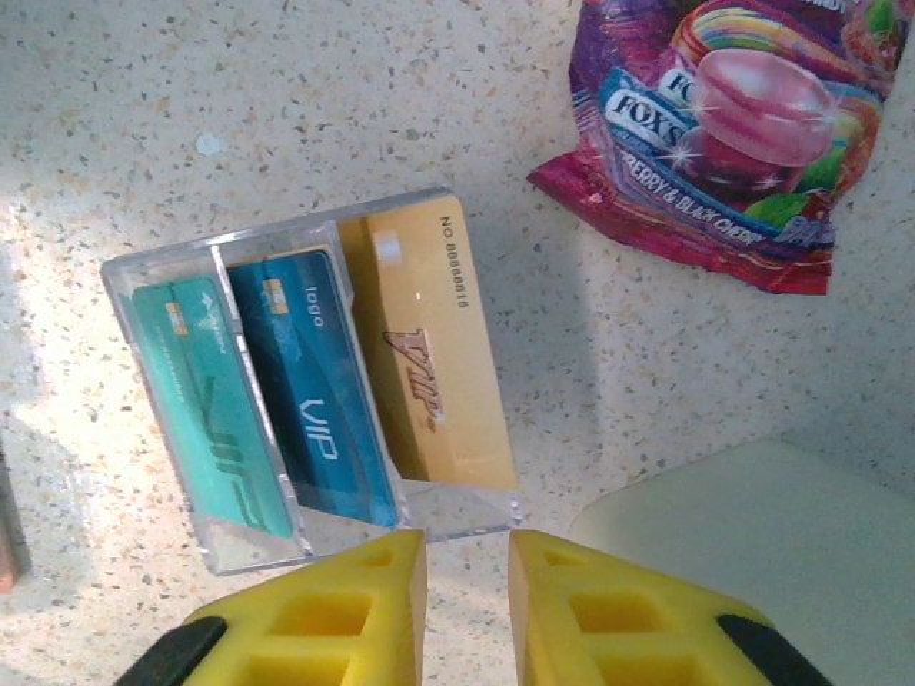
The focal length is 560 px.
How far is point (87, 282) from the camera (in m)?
0.196
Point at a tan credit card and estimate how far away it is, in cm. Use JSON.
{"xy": [418, 310], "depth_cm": 15.9}
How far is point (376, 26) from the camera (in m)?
0.193
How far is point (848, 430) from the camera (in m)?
0.257
